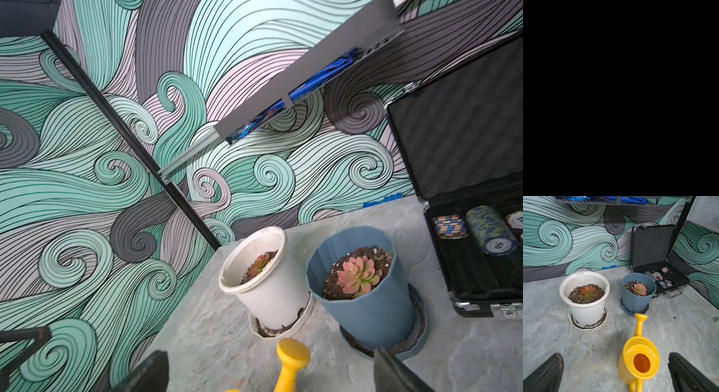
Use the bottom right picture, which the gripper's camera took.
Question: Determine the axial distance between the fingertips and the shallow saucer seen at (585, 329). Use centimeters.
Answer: 26.5 cm more.

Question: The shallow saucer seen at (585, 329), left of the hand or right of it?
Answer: Left, no doubt.

